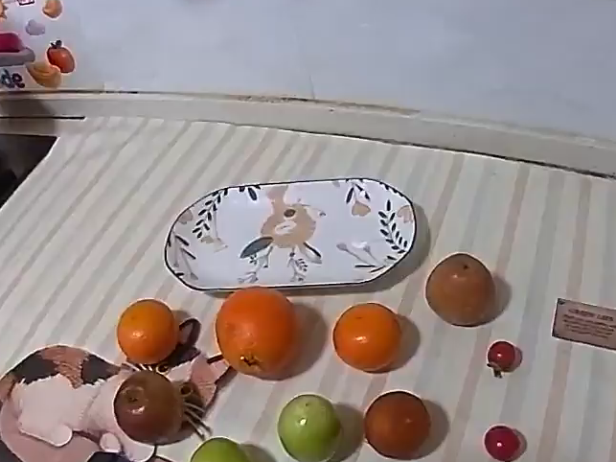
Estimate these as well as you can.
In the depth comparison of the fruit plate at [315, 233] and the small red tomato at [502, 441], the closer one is the small red tomato.
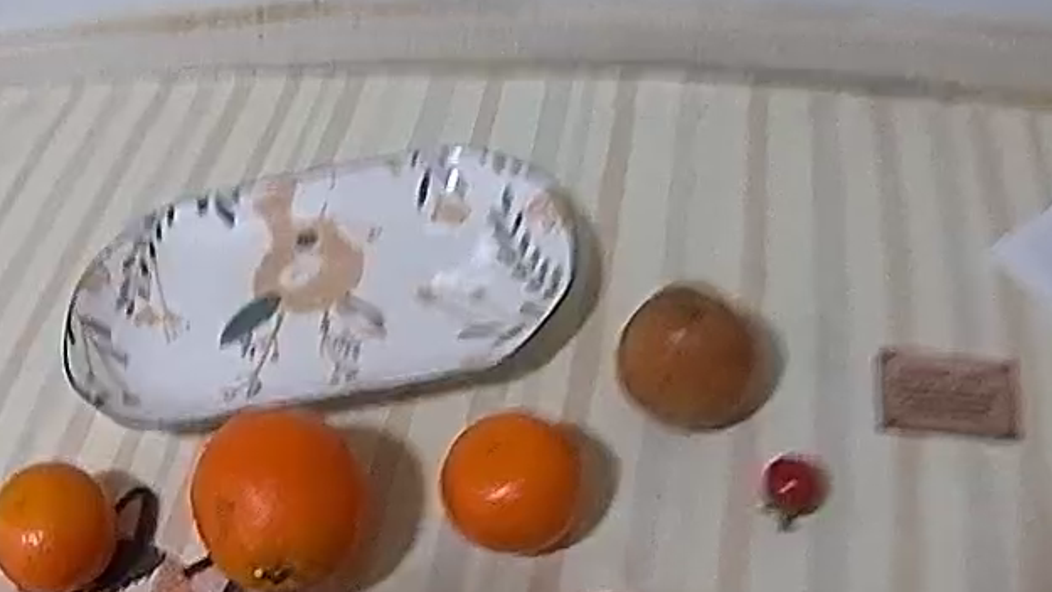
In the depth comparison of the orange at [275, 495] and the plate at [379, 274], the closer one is the orange.
